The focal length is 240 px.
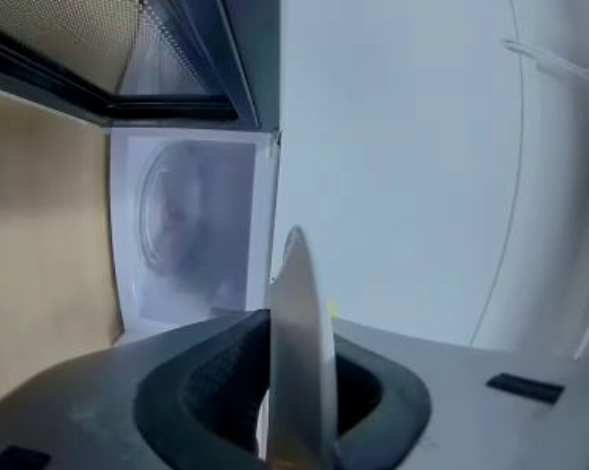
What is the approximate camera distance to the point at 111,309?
0.298 m

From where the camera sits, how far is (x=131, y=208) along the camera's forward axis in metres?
0.271

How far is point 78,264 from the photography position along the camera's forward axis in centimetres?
22.4

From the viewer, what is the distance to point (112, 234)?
271 millimetres

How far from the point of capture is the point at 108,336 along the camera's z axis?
0.950 feet

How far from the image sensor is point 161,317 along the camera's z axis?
1.051ft

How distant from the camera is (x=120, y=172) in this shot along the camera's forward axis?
0.811 feet

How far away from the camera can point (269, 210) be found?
0.267 meters
